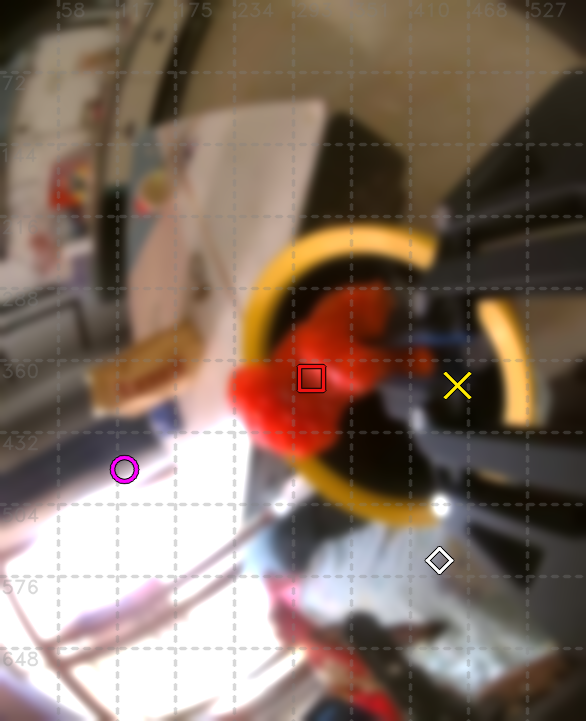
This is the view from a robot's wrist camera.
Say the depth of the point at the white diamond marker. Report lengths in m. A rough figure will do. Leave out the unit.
0.17

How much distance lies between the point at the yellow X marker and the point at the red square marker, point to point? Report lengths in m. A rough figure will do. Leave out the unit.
0.08

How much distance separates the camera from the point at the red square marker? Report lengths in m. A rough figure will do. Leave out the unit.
0.13

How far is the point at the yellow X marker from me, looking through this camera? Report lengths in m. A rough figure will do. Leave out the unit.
0.07

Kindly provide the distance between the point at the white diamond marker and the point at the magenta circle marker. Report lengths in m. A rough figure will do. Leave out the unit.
1.77

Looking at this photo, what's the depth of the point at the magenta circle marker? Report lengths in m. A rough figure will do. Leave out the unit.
1.38

